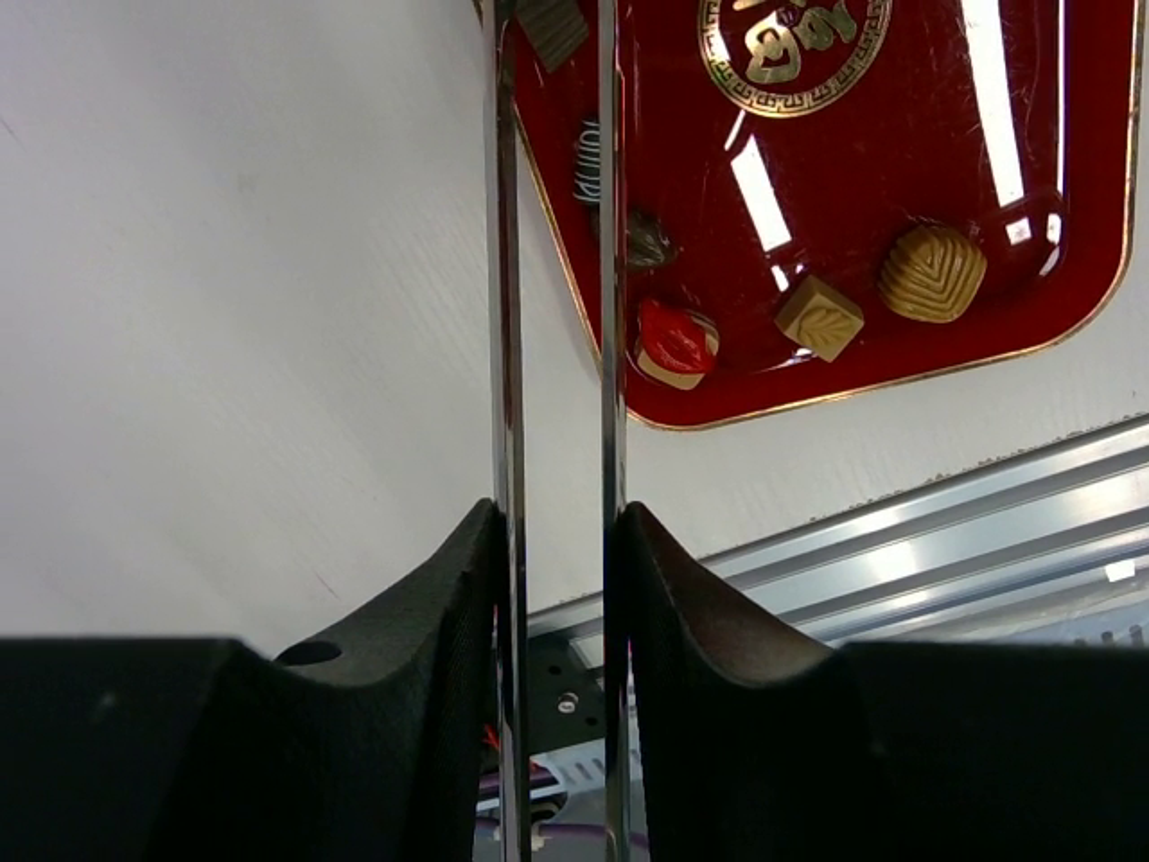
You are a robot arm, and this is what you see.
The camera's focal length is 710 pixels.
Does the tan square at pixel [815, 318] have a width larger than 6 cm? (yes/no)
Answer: no
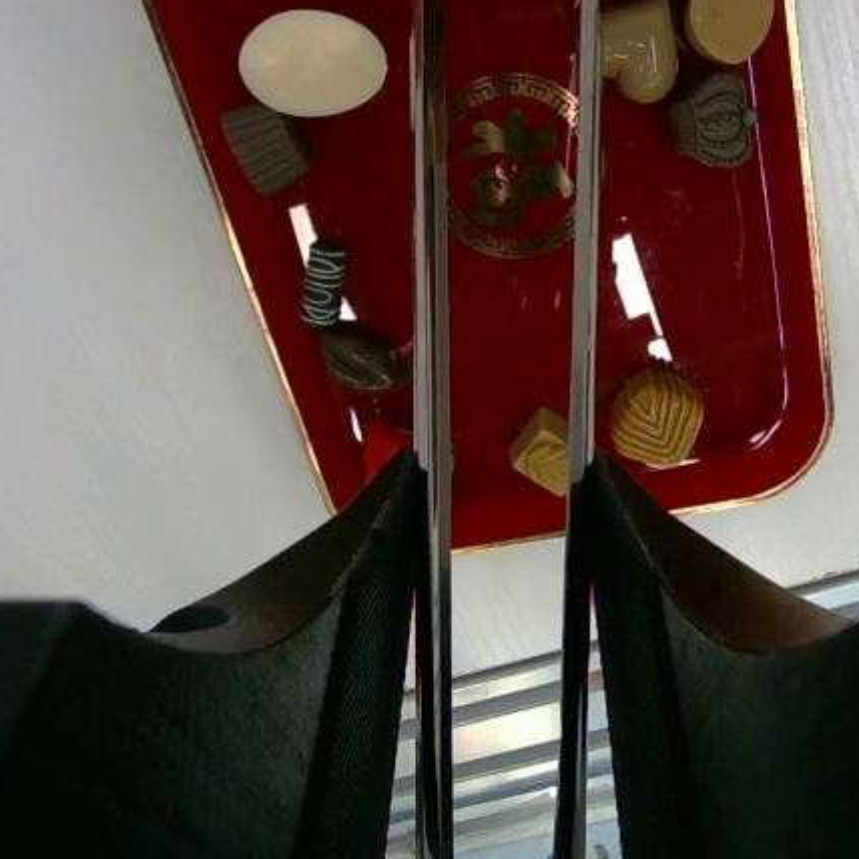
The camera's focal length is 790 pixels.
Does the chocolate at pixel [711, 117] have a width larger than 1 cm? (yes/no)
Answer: yes
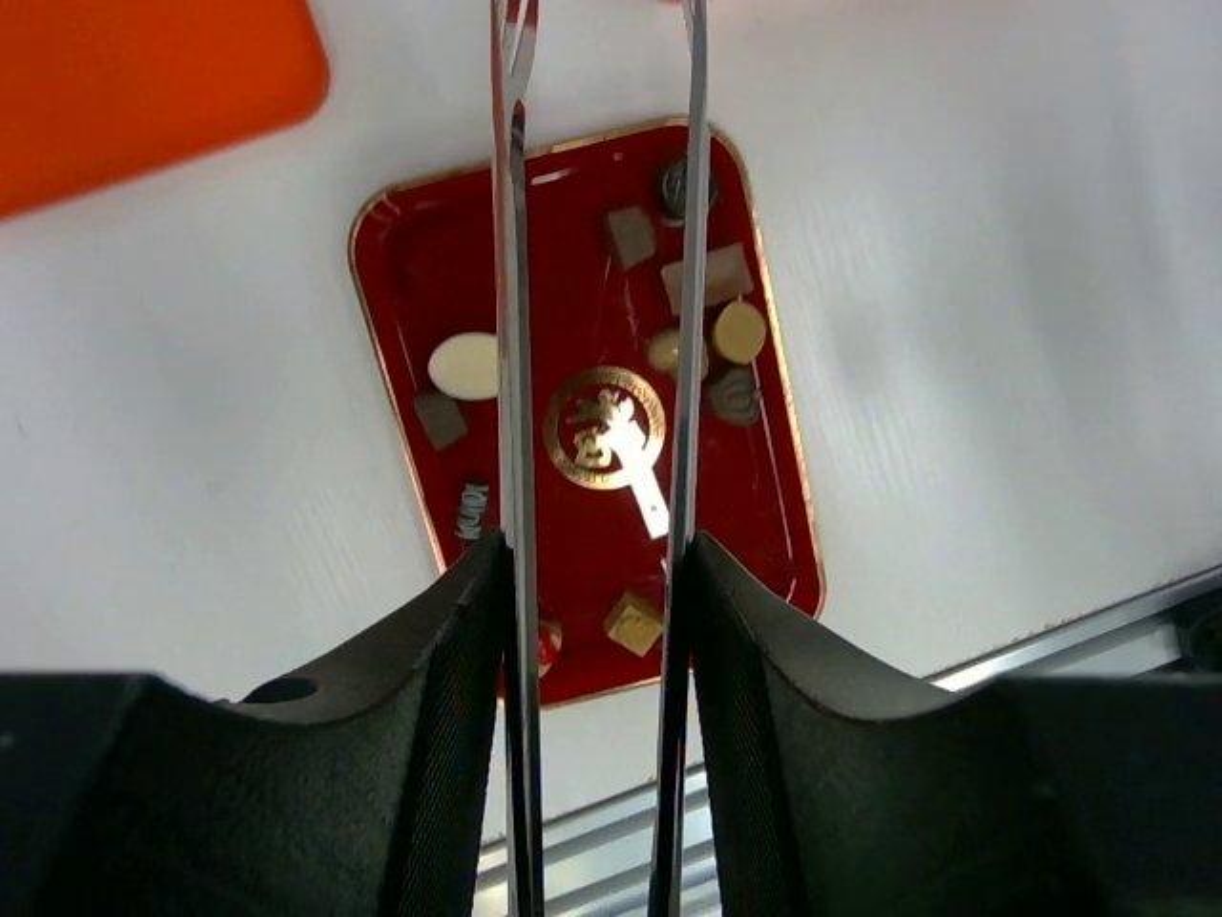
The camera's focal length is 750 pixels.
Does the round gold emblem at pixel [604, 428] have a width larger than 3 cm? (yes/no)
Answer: yes
